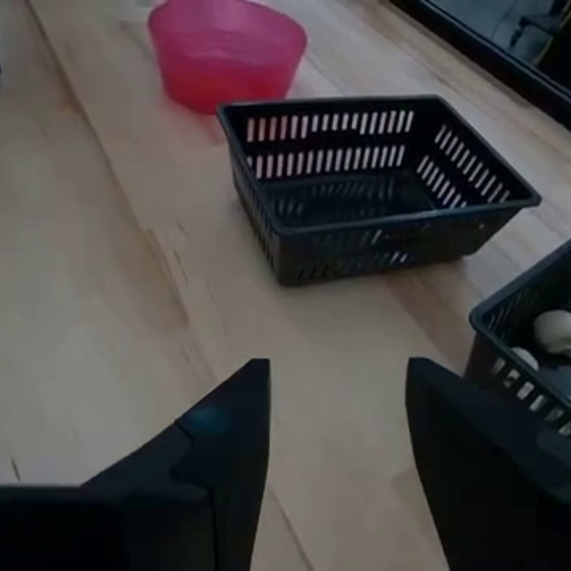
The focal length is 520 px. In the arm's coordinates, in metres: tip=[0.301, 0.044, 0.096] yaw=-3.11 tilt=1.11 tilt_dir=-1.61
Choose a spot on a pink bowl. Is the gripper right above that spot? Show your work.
Pink bowl: at (230, 45)
Where the gripper would land: (272, 540)
Offset right in the image: about -0.045 m
Offset up in the image: about 0.378 m
Image right, in the arm's axes = (cos(yaw), sin(yaw)) = (cos(-3.11), sin(-3.11)) = (-1.000, -0.032)
Image up, in the arm's axes = (-sin(yaw), cos(yaw)) = (0.032, -1.000)
Move = offset right * image right + offset up * image up = -0.045 * (-1.000, -0.032) + 0.378 * (0.032, -1.000) = (0.057, -0.377) m
Goal = tip + move = (0.301, 0.044) + (0.057, -0.377) = (0.358, -0.333) m
Length of the move = sqrt(0.057^2 + (-0.377)^2) = 0.381 m
Lined up (within 0.02 m)? 0.381 >= 0.02, so no
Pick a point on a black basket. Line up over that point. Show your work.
Black basket: at (379, 191)
Where the gripper would land: (272, 540)
Offset right in the image: about 0.067 m
Offset up in the image: about 0.220 m
Image right, in the arm's axes = (cos(yaw), sin(yaw)) = (cos(-3.11), sin(-3.11)) = (-1.000, -0.032)
Image up, in the arm's axes = (-sin(yaw), cos(yaw)) = (0.032, -1.000)
Move = offset right * image right + offset up * image up = 0.067 * (-1.000, -0.032) + 0.220 * (0.032, -1.000) = (-0.060, -0.222) m
Goal = tip + move = (0.301, 0.044) + (-0.060, -0.222) = (0.241, -0.178) m
Length of the move = sqrt((-0.060)^2 + (-0.222)^2) = 0.230 m
Already lined up (within 0.02 m)? 0.230 >= 0.02, so no
